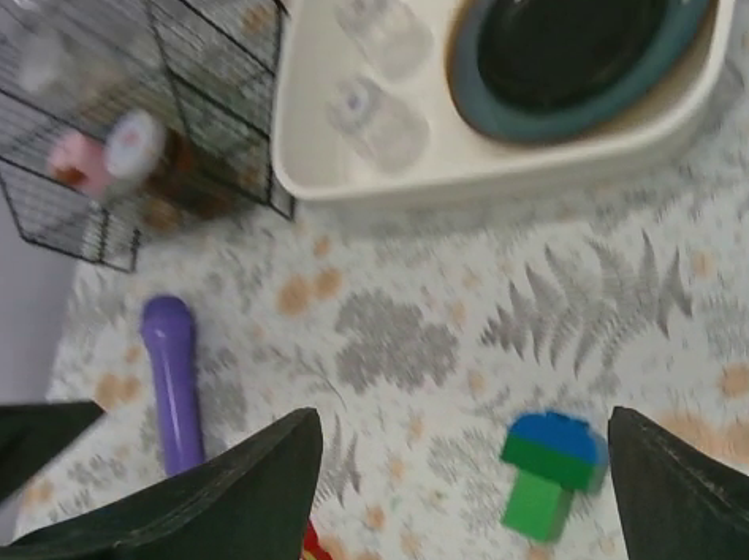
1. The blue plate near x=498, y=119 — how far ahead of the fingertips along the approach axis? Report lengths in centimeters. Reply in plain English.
For the fingertips to be even with the blue plate near x=498, y=119, the arm must advance 35.1 centimeters.
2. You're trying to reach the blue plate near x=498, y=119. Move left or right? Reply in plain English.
The blue plate near x=498, y=119 is positioned to the gripper's right.
